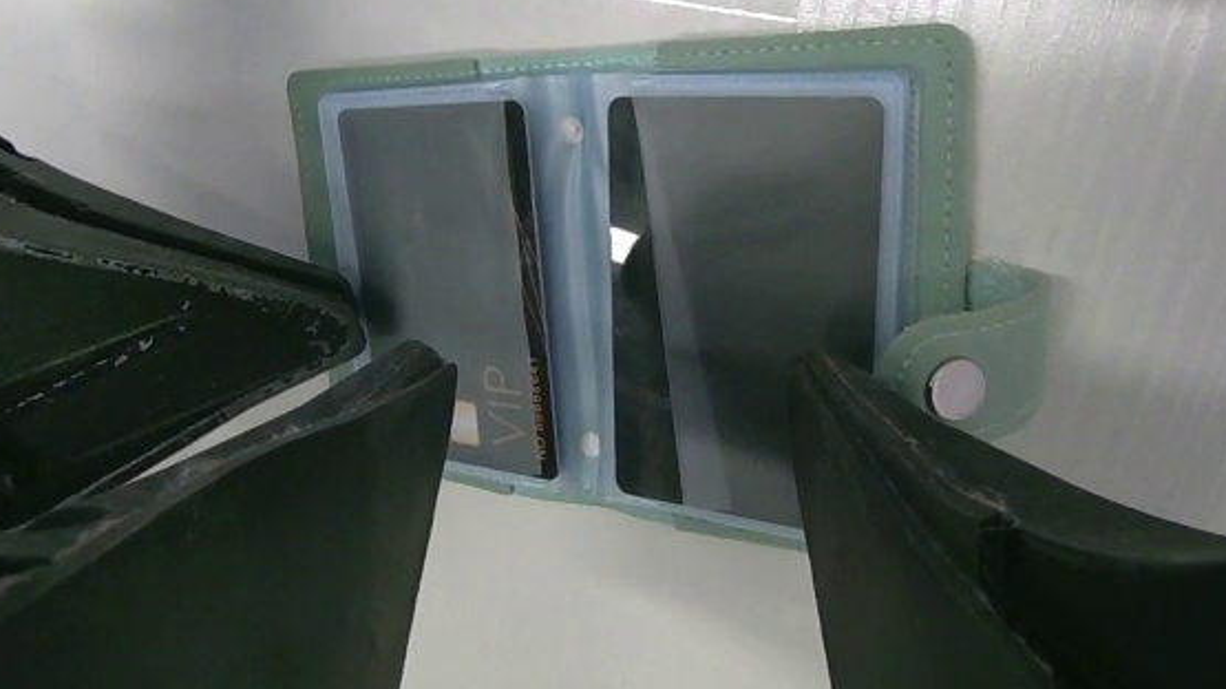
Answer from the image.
The overall length of the glossy black VIP card at pixel 438,171 works out to 8.7 cm.
The distance between the lens and the card holder at pixel 619,230 is 18.2 cm.
distance from the glossy black VIP card at pixel 438,171 to the card holder at pixel 619,230 is roughly 4.7 cm
